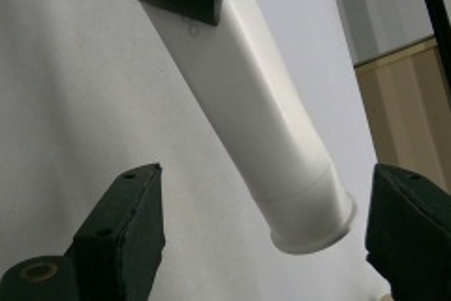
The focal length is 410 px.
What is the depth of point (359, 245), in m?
0.32
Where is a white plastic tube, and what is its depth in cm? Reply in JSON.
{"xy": [226, 55], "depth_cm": 8.9}
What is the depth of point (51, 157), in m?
0.11
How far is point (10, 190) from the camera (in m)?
0.10
